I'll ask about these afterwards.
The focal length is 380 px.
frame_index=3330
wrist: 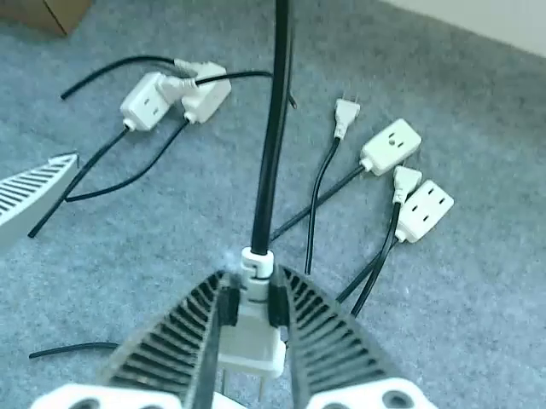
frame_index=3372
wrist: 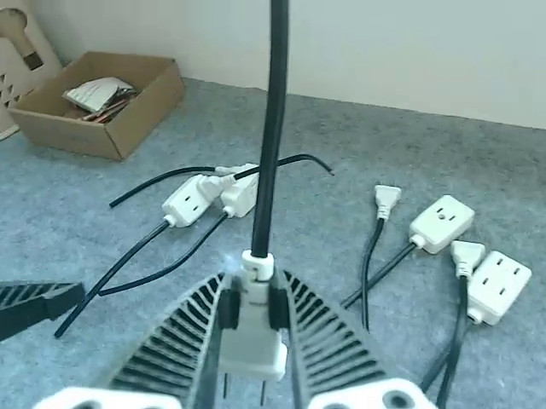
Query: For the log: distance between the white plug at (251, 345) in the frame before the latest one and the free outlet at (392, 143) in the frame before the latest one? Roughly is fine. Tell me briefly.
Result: I'd say 10 in.
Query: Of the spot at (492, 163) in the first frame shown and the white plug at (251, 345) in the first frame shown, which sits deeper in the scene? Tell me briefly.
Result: The spot at (492, 163) in the first frame shown lies farther out.
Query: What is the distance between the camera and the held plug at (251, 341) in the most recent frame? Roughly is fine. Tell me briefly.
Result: Its depth is about 5 in.
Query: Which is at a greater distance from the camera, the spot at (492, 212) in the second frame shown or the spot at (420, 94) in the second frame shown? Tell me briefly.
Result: It's the spot at (420, 94) in the second frame shown.
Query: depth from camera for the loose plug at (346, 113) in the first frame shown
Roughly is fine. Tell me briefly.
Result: That's 14 in.
